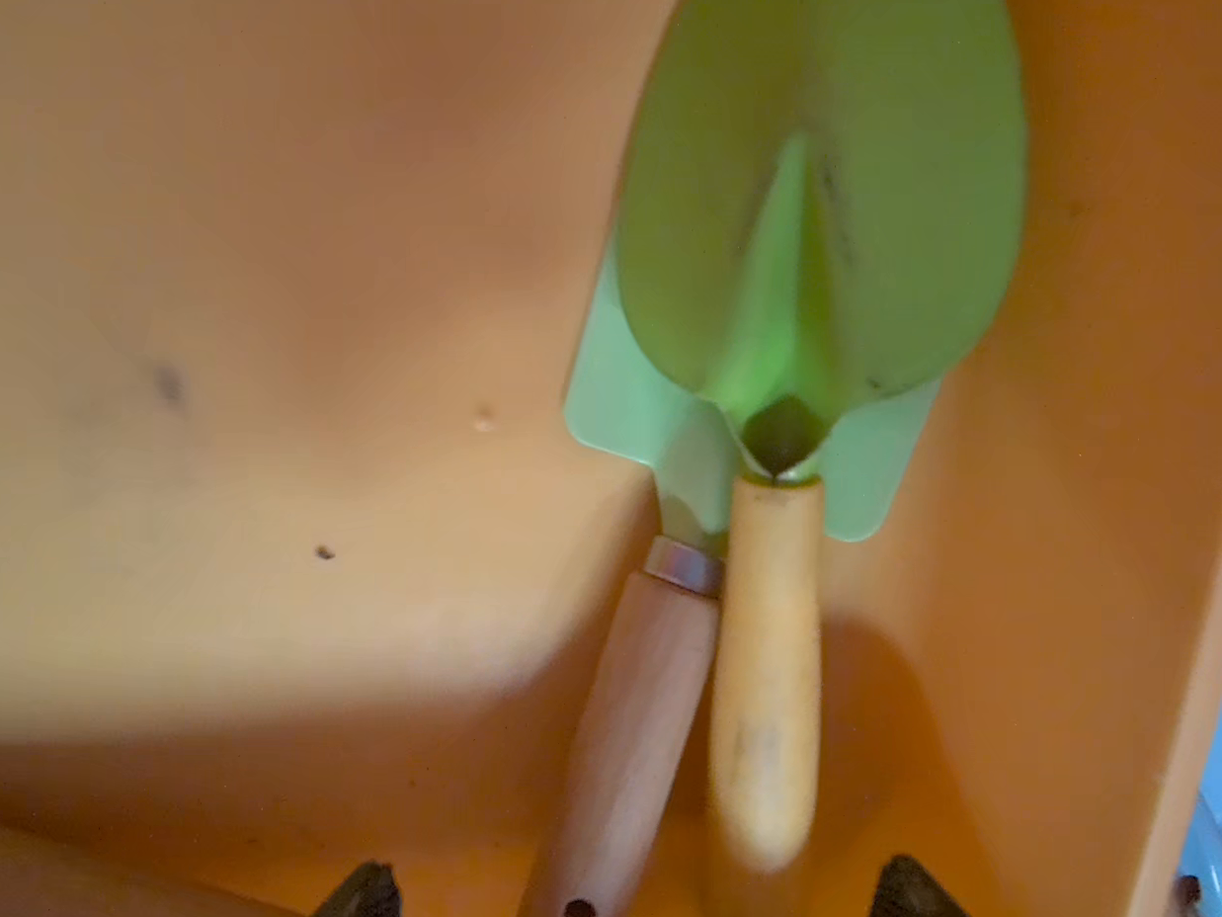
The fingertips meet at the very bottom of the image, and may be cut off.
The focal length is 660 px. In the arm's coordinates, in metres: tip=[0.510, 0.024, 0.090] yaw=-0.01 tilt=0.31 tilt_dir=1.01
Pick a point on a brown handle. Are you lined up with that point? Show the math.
Brown handle: pixel (617, 761)
Spot straight below the gripper: (607, 734)
Offset right in the image ≈ 0.002 m
Offset up in the image ≈ -0.005 m
Image right, in the arm's axes = (cos(yaw), sin(yaw)) = (cos(-0.01), sin(-0.01)) = (1.000, -0.010)
Image up, in the arm's axes = (-sin(yaw), cos(yaw)) = (0.010, 1.000)
Move = offset right × image right + offset up × image up = 0.002 × (1.000, -0.010) + (-0.005) × (0.010, 1.000) = (0.002, -0.005) m
Target = tip + move = (0.510, 0.024) + (0.002, -0.005) = (0.512, 0.019) m
Distance to move = √(0.002² + (-0.005)²) = 0.005 m
Lined up (within 0.02 m)? 0.005 < 0.02, so yes
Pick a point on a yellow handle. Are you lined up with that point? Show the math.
Yellow handle: pixel (767, 679)
Spot straight below the gripper: (607, 734)
Offset right in the image ≈ 0.032 m
Offset up in the image ≈ 0.012 m
Image right, in the arm's axes = (cos(yaw), sin(yaw)) = (cos(-0.01), sin(-0.01)) = (1.000, -0.010)
Image up, in the arm's axes = (-sin(yaw), cos(yaw)) = (0.010, 1.000)
Move = offset right × image right + offset up × image up = 0.032 × (1.000, -0.010) + 0.012 × (0.010, 1.000) = (0.032, 0.012) m
Target = tip + move = (0.510, 0.024) + (0.032, 0.012) = (0.542, 0.036) m
Distance to move = √(0.032² + 0.012²) = 0.034 m
Lined up (within 0.02 m)? 0.034 ≥ 0.02, so no
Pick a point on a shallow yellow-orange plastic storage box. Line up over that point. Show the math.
Shallow yellow-orange plastic storage box: pixel (120, 226)
Spot straight below the gripper: (607, 734)
Offset right in the image ≈ -0.086 m
Offset up in the image ≈ 0.092 m
Image right, in the arm's axes = (cos(yaw), sin(yaw)) = (cos(-0.01), sin(-0.01)) = (1.000, -0.010)
Image up, in the arm's axes = (-sin(yaw), cos(yaw)) = (0.010, 1.000)
Move = offset right × image right + offset up × image up = -0.086 × (1.000, -0.010) + 0.092 × (0.010, 1.000) = (-0.085, 0.093) m
Target = tip + move = (0.510, 0.024) + (-0.085, 0.093) = (0.425, 0.117) m
Distance to move = √((-0.085)² + 0.093²) = 0.126 m
Already lined up (within 0.02 m)? 0.126 ≥ 0.02, so no
